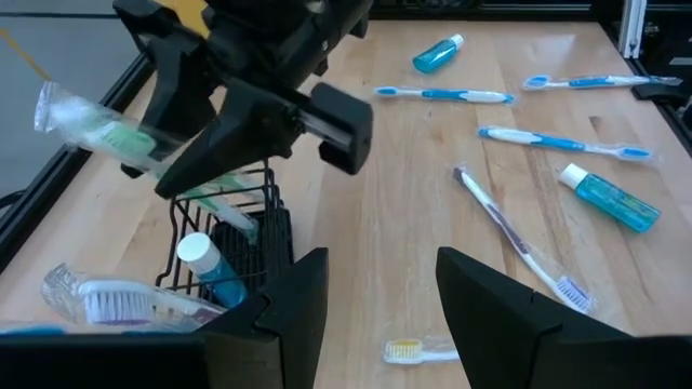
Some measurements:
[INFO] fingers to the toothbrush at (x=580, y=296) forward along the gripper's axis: 0.149 m
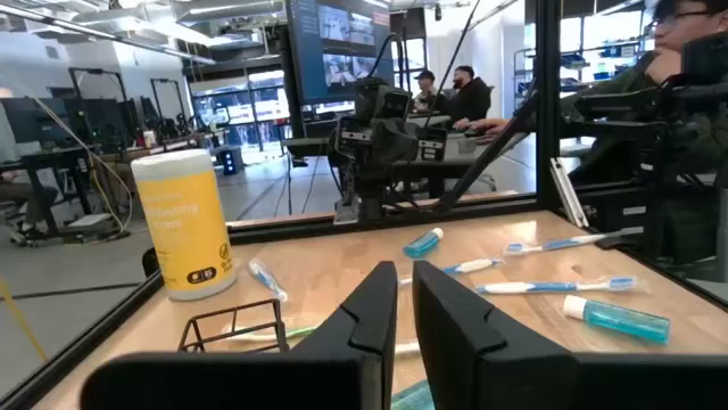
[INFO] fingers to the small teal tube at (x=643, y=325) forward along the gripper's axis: 0.197 m
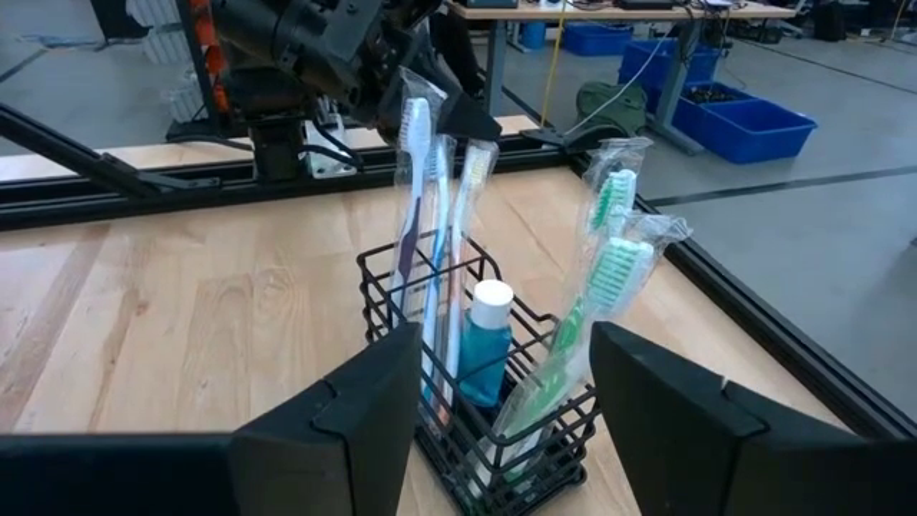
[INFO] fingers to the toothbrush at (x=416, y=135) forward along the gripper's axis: 0.165 m
